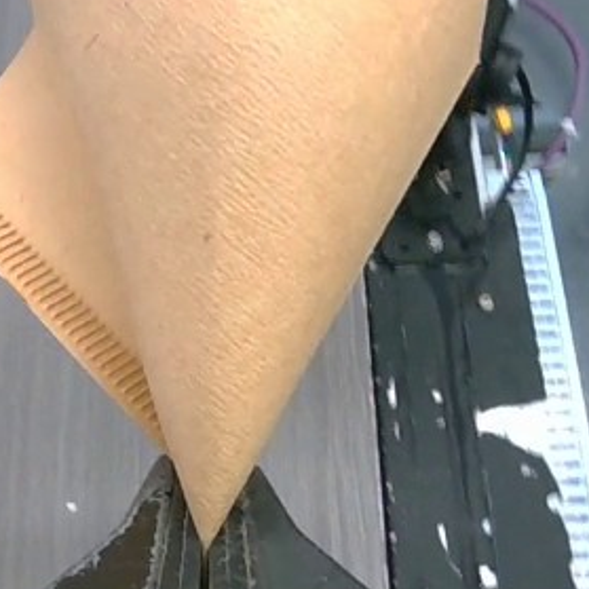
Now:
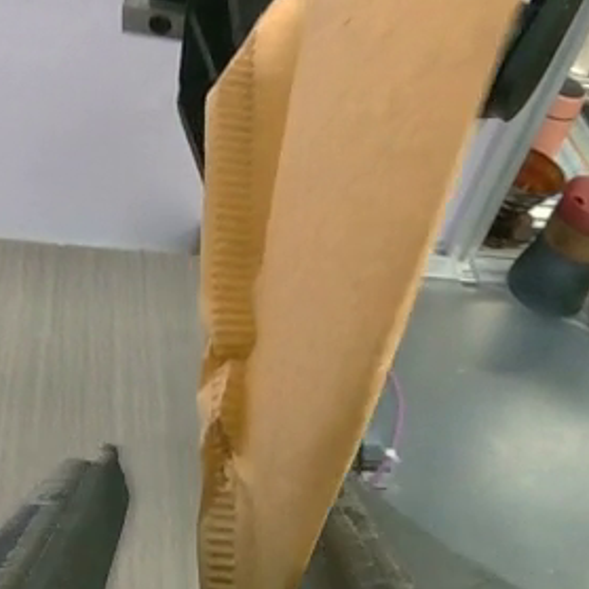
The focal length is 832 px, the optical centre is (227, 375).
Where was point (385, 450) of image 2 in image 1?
[561, 123]
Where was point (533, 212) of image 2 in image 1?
out of view
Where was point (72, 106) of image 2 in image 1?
out of view
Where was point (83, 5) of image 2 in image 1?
out of view
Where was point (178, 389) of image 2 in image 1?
hidden
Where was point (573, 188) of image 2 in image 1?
out of view
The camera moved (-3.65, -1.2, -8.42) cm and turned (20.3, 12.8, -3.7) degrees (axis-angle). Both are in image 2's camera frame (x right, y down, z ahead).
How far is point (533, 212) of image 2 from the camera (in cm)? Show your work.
In image 1: out of view, so can't triangulate
Depth ~ 99.0 cm
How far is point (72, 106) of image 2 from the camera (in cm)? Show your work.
In image 1: out of view, so can't triangulate
Depth ~ 76.8 cm
